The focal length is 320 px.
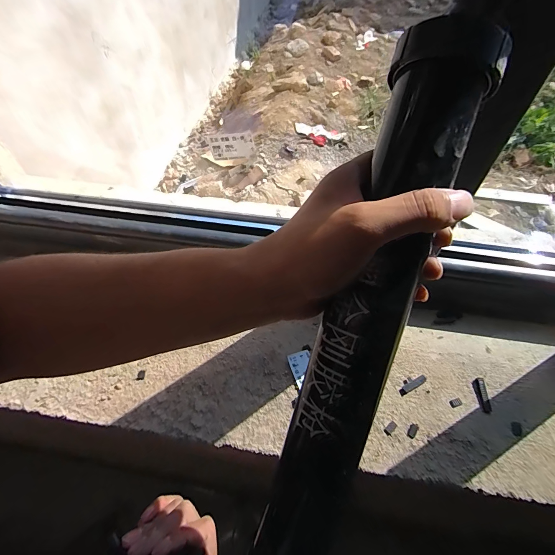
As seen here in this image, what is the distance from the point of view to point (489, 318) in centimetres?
42.5

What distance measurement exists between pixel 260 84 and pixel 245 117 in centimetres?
43.9

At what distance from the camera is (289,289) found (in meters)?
0.185

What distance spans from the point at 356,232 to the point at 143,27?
7.341 feet

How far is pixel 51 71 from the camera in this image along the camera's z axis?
1264 mm

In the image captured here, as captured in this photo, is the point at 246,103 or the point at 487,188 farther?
the point at 246,103

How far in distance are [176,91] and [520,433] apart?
2576mm

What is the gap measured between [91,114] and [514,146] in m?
2.452

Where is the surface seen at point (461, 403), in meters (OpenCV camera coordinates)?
(0.207, 0.141, 0.362)

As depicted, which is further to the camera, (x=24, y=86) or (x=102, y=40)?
(x=102, y=40)

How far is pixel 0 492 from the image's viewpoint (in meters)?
0.896

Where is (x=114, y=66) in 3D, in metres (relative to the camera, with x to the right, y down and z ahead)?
(-0.814, -1.056, 1.615)

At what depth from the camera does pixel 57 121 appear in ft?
4.340

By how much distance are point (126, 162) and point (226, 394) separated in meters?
1.804

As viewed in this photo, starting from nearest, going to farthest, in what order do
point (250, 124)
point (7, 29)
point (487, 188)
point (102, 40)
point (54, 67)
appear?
point (7, 29)
point (54, 67)
point (102, 40)
point (487, 188)
point (250, 124)

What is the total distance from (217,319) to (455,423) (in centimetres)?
30.0

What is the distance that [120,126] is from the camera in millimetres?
1743

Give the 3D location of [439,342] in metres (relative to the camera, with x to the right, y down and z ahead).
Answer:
(0.204, 0.082, 0.408)

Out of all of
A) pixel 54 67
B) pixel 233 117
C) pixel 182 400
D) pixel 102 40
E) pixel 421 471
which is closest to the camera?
pixel 421 471

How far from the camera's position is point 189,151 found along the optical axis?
7.679 ft

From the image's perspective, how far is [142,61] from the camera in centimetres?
182.4

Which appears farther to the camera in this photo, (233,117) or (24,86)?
(233,117)

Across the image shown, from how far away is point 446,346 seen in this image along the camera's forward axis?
0.405m
